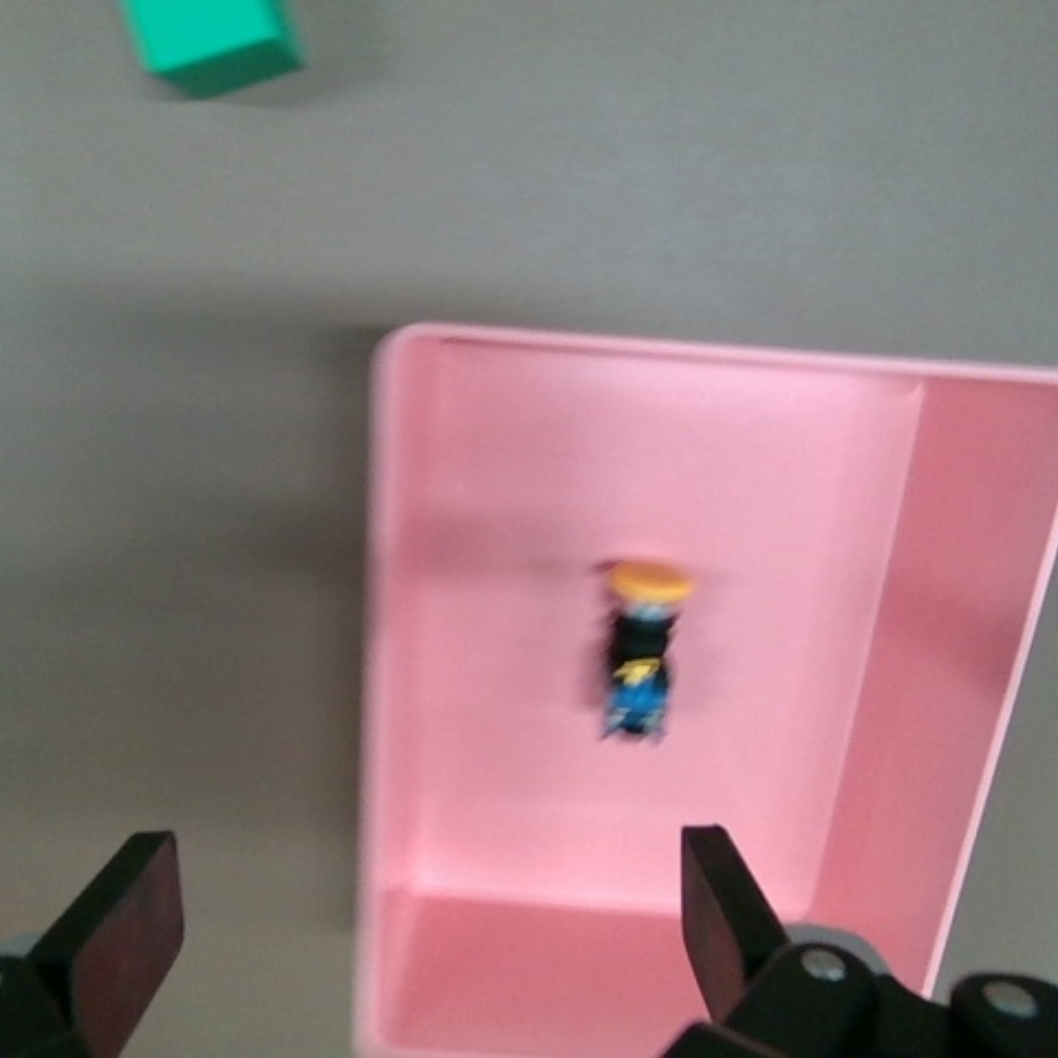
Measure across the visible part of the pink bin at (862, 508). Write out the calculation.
Real size ≈ 23.9 cm
Edge pixels: (367, 689), (1008, 711)
Size in the image = √((1008 − 367)² + (711 − 689)²) = 641 px
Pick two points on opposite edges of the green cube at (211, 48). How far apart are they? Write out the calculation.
Real size ≈ 5.8 cm
Edge pixels: (137, 48), (298, 48)
Size in the image = 298 − 137 = 161 px
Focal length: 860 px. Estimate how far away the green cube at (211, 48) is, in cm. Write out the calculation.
Distance from the camera = focal length × real size / size in the image = 860 × 5.8 / 161 = 31.0 cm
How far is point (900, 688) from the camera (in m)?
0.38
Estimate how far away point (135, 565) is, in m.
0.42
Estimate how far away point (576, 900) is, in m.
0.46
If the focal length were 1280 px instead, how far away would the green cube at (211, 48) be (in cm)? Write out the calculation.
Distance from the camera = focal length × real size / size in the image = 1280 × 5.8 / 161 = 46.1 cm
